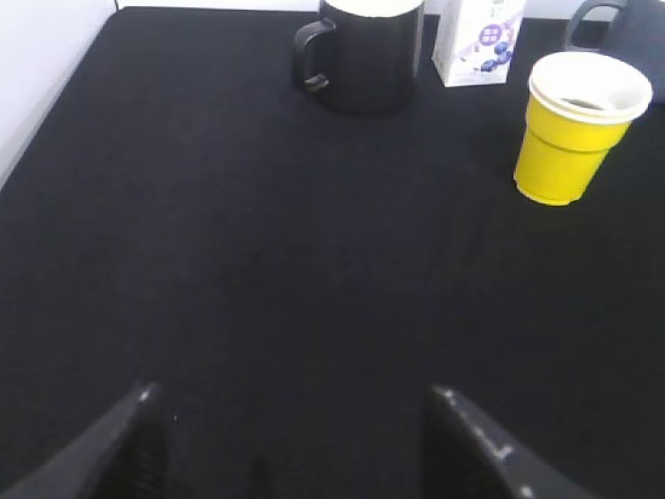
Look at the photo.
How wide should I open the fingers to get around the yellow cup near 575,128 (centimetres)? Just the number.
6.4

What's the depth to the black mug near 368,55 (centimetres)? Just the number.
46.8

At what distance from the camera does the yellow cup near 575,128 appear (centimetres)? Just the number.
37.1

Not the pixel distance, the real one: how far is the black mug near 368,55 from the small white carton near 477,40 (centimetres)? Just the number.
10.4

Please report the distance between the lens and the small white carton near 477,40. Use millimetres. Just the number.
502

